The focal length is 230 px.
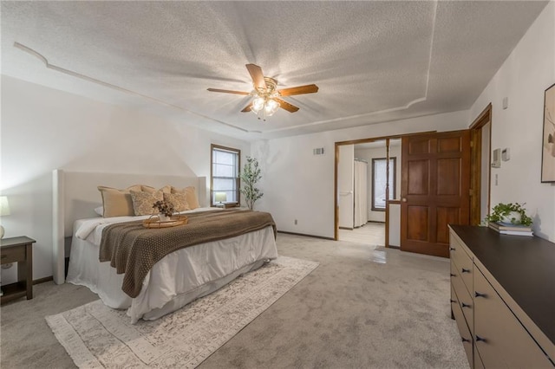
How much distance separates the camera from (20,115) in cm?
273

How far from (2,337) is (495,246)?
144 inches

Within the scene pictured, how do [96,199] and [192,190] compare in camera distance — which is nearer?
[96,199]

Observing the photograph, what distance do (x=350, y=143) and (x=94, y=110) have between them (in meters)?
4.58

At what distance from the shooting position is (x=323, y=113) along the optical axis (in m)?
4.01

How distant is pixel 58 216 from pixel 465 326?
421 cm

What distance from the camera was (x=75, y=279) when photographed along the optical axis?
9.19ft

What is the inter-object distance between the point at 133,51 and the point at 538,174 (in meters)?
3.54

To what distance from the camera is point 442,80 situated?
2.75 metres

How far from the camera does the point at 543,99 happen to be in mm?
1567

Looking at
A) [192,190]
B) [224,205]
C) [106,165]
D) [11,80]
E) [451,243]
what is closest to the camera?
[451,243]

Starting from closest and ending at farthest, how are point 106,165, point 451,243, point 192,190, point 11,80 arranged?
point 451,243, point 11,80, point 106,165, point 192,190

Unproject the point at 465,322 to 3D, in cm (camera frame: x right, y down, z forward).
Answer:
(123, 90, 147)

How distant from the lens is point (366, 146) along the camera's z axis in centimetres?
724

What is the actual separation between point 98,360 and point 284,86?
122 inches

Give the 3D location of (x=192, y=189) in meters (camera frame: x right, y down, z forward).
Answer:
(-1.59, 0.09, 4.18)

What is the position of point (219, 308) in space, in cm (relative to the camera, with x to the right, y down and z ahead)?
(-57, 124, 224)

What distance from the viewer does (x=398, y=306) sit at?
228cm

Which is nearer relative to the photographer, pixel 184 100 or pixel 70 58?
pixel 70 58

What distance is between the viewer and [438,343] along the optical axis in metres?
1.75

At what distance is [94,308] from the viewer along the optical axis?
7.22 ft

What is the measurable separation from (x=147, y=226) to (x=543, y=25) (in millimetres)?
3652

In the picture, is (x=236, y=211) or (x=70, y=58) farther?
(x=236, y=211)
